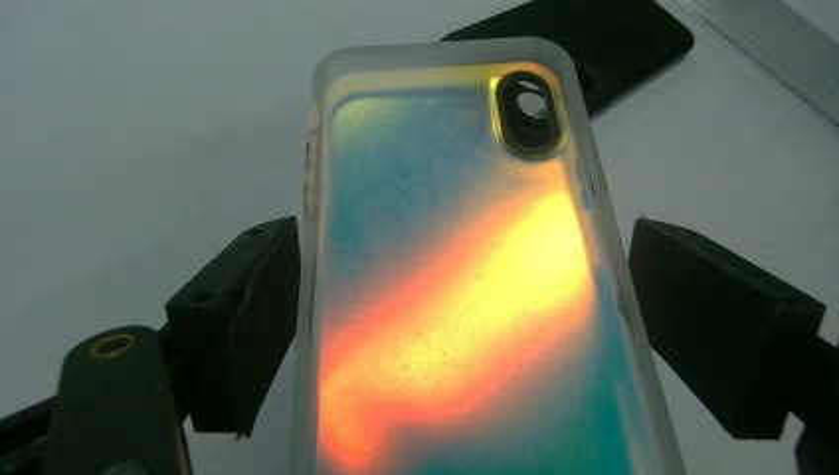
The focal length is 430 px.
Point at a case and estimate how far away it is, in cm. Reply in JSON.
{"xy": [466, 287], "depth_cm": 8.5}
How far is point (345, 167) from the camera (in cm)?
9.9
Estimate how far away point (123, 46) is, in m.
0.19
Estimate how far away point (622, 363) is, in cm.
7.8
